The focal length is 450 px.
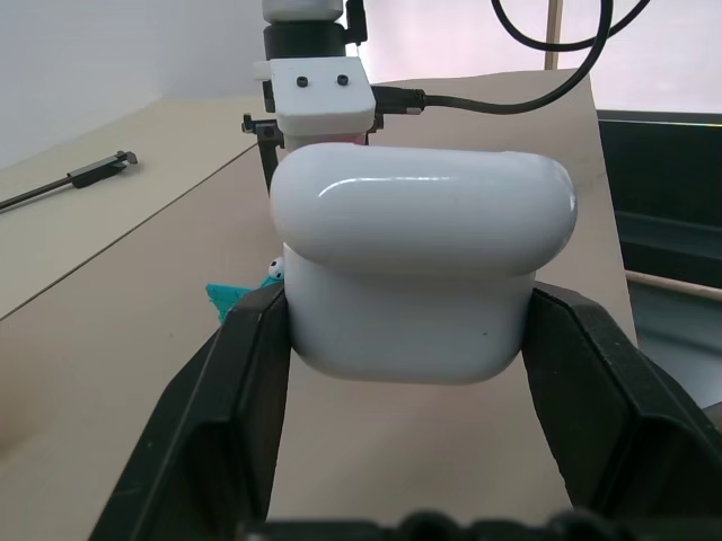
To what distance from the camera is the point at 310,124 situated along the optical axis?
7.95 inches

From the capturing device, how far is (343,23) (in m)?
0.257

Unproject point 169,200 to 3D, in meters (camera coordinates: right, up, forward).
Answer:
(-0.185, 0.072, 0.425)

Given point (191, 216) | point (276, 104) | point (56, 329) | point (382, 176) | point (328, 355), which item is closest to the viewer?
point (382, 176)

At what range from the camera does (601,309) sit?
76mm

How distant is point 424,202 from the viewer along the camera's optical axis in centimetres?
7.0

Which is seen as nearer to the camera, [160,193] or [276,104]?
[276,104]

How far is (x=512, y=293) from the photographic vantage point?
85 millimetres

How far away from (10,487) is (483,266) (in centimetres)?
22.3

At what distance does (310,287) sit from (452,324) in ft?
0.094

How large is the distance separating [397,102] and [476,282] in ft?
0.616

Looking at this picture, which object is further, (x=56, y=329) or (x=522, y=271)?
(x=56, y=329)

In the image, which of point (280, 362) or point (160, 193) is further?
point (160, 193)

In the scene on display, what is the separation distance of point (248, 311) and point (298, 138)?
148 mm

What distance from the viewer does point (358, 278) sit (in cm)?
8.4

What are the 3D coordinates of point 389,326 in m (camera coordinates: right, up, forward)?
(0.006, -0.010, 0.088)

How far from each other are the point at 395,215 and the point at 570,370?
0.039 m

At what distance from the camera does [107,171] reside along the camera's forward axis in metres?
0.505

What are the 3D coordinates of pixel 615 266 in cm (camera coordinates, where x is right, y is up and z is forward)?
(14.4, 0.5, 24.8)

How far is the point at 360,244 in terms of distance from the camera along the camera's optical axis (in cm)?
7.2

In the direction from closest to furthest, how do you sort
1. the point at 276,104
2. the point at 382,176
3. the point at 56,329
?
the point at 382,176, the point at 276,104, the point at 56,329

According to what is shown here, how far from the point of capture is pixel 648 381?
0.062m

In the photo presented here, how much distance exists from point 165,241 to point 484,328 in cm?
32.8
